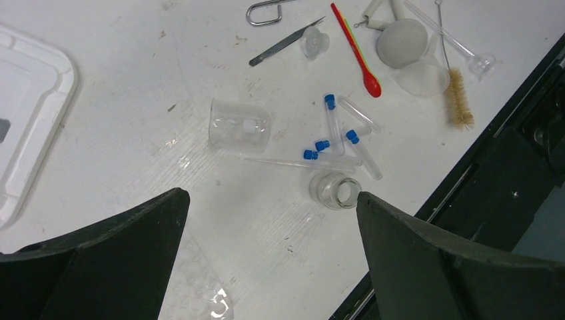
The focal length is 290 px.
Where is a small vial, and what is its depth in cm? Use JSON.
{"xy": [336, 135], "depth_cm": 39.2}
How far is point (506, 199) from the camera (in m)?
0.453
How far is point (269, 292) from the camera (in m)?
0.380
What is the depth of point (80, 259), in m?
0.071
